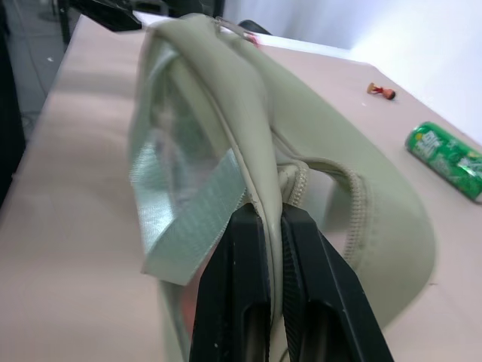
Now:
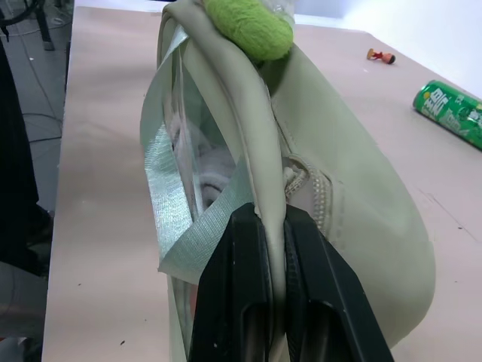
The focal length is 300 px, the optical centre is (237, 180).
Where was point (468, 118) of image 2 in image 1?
[458, 164]
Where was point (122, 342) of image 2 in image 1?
out of view
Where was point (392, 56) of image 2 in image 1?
[393, 92]
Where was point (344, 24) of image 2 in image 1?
[350, 55]
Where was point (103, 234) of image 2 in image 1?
[42, 252]
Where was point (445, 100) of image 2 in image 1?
[436, 144]
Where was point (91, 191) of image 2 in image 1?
[42, 204]
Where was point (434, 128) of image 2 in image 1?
[424, 171]
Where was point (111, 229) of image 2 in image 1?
[52, 247]
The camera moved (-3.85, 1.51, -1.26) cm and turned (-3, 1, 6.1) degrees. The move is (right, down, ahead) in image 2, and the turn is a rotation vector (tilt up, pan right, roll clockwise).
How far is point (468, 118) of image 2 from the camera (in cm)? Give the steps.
In image 1: (458, 164)
Lens distortion: small
With the camera's turn undone = (458, 164) rotated by (3, -1, -6.1) degrees = (448, 125)
Disparity in x = 448 - 468 = -20 px
Pixels from centre = 448 - 237 = 211 px
Depth = (focal length * move right - pixels from centre * move ahead) / disparity = (300 * (-3.85) - 211 * (-1.26)) / (-20) = (-1155 - (-265.86)) / (-20) = -889.14 / (-20) = 44.5 cm
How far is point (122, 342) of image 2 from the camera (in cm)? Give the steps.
In image 1: out of view, so can't triangulate
Estimated depth: about 18.3 cm
